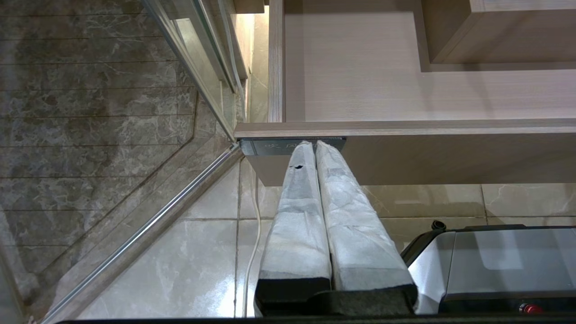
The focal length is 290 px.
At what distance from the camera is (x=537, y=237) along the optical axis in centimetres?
42.2

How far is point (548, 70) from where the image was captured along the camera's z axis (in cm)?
47.5

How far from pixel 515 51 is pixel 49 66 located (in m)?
1.022

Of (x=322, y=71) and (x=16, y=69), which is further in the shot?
(x=16, y=69)

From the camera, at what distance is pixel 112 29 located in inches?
30.78

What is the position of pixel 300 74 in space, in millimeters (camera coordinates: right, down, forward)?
(25, -153, 482)

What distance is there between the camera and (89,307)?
617mm

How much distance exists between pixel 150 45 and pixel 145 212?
1.462ft

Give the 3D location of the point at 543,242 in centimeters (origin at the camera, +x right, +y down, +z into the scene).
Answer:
(37.5, 10.9, 42.0)

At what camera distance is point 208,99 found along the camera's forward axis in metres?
0.463

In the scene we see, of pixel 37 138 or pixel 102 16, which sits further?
pixel 102 16

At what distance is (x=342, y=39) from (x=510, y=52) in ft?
0.868

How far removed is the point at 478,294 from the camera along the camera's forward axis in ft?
1.326

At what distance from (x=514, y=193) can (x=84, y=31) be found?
1160 mm

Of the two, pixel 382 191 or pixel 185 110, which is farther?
pixel 185 110

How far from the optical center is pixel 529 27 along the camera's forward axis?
404mm

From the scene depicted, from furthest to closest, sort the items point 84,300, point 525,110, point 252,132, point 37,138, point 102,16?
point 102,16
point 37,138
point 84,300
point 525,110
point 252,132

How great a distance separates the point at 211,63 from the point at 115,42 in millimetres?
402

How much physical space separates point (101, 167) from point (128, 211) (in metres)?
0.127

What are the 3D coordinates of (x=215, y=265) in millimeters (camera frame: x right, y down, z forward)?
(-152, 214, 635)

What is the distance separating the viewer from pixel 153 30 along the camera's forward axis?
30.16 inches

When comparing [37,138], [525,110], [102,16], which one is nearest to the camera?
[525,110]

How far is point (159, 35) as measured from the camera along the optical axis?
0.773 metres
